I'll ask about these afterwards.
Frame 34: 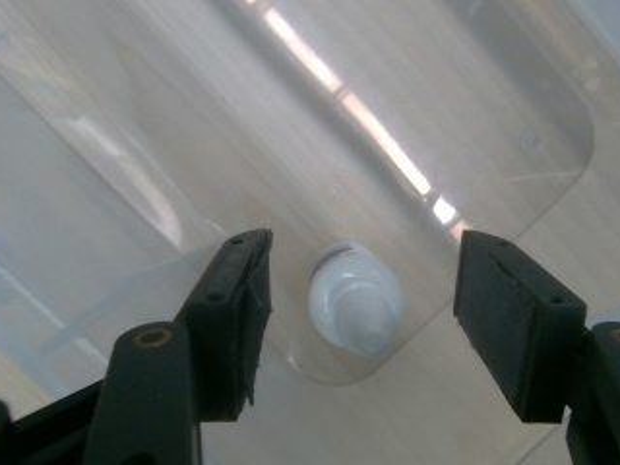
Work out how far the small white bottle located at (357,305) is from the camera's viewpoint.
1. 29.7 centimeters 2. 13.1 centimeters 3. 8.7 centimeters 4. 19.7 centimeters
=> 2
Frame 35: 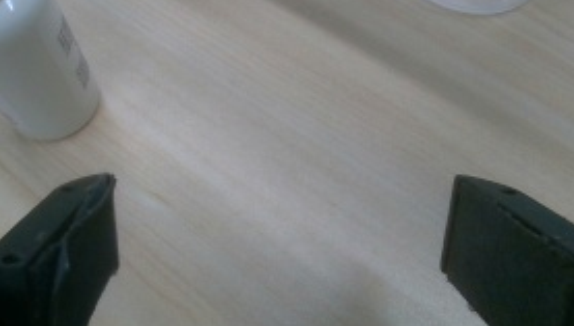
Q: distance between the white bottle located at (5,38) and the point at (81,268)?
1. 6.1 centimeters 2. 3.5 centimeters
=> 1
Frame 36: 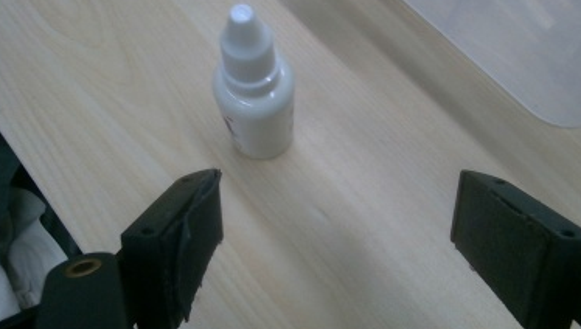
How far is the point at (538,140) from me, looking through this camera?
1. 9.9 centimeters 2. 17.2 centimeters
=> 2
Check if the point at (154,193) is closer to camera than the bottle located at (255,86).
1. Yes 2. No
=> 2
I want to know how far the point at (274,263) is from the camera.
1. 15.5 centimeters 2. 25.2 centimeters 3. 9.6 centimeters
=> 1
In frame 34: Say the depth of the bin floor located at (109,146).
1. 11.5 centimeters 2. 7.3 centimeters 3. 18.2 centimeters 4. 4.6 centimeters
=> 3
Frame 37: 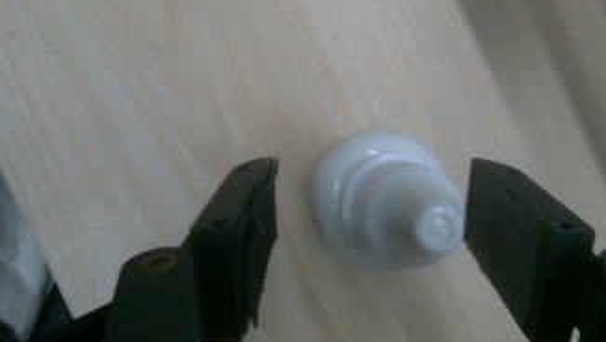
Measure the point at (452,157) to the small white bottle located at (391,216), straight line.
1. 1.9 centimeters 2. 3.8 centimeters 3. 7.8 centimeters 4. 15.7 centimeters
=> 2
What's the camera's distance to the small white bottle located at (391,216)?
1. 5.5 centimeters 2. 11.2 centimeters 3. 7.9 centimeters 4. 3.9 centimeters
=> 2
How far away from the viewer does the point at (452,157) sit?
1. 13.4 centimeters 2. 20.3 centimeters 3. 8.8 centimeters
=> 1
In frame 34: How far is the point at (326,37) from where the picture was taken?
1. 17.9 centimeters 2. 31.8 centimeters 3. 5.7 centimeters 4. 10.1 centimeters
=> 1
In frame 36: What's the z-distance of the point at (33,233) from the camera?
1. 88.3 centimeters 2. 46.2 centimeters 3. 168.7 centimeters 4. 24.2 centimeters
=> 4
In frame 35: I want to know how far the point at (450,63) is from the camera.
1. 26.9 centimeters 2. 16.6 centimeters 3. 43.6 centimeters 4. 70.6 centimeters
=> 2
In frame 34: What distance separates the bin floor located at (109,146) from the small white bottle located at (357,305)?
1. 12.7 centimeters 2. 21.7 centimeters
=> 1
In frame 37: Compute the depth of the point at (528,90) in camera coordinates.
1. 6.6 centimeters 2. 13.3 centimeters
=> 2
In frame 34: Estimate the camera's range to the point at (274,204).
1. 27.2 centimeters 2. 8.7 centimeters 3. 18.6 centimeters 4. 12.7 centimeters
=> 3
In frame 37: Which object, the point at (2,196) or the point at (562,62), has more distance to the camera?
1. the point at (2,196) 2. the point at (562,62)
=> 1
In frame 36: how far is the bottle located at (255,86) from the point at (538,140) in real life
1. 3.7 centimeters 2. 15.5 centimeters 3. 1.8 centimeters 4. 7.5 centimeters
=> 2
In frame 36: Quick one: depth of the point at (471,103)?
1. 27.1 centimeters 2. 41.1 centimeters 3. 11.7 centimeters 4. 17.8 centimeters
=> 4
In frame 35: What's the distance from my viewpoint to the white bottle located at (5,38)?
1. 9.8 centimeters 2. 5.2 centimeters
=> 1
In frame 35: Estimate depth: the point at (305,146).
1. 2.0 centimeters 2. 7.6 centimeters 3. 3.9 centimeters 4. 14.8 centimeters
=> 4
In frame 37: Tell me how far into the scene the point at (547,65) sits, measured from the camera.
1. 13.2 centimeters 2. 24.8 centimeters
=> 1
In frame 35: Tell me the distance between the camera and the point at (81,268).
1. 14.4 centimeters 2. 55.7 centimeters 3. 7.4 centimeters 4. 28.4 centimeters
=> 3
